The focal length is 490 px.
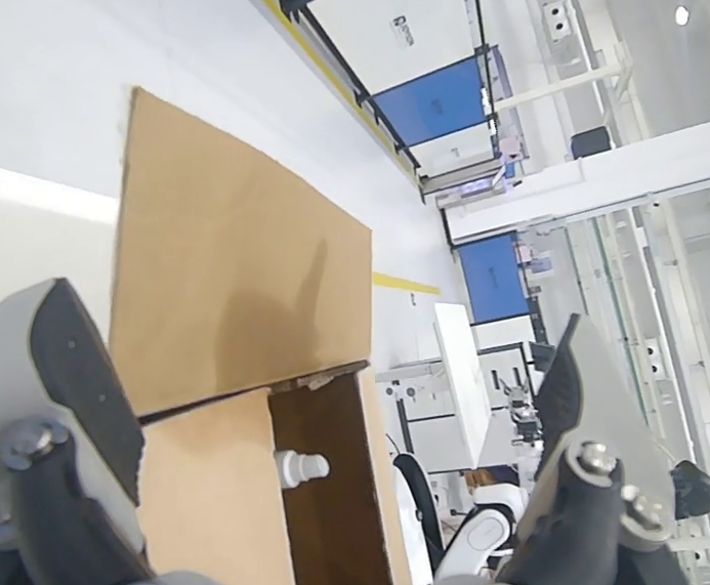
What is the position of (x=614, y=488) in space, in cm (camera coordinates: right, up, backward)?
(4.2, -3.2, -8.1)

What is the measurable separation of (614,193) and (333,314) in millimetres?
5989

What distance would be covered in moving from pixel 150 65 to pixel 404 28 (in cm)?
226.4

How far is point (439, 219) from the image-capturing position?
6447mm

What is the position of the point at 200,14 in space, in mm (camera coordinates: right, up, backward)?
(-643, 1161, -1979)

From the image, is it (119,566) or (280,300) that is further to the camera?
(280,300)

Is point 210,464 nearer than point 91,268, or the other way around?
point 210,464

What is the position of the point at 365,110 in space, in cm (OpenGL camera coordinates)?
(9.1, 157.5, -423.6)

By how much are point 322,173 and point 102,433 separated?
2941mm

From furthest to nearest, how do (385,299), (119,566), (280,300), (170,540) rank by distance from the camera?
(385,299)
(280,300)
(170,540)
(119,566)

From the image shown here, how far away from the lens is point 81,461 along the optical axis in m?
0.07

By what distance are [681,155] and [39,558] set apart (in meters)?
6.29

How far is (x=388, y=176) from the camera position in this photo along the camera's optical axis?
4.59 m

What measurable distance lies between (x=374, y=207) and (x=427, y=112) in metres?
1.25

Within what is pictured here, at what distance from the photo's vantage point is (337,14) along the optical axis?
10.033ft

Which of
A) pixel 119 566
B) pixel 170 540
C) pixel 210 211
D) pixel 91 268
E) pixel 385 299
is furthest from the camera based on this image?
pixel 385 299

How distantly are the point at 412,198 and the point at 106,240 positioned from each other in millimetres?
5105

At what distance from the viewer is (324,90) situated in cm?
338.5

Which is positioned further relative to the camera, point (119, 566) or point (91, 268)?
point (91, 268)

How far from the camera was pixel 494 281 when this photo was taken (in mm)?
6458

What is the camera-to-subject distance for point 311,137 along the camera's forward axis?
2.91 m

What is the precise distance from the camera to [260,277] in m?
0.24

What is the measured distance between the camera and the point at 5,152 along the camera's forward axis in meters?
1.00
